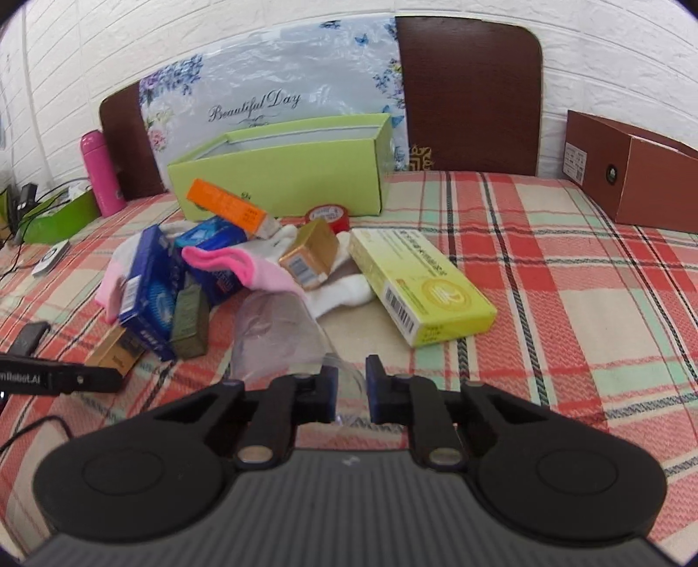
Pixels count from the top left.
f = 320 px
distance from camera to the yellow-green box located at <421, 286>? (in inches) 8.4
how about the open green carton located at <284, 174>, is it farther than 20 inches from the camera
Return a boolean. False
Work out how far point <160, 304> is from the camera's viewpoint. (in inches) 8.2
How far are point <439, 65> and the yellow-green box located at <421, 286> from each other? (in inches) 14.0
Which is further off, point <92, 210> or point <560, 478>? point <92, 210>
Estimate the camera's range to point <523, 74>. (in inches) 13.6
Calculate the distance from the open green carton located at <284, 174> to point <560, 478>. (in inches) 13.9
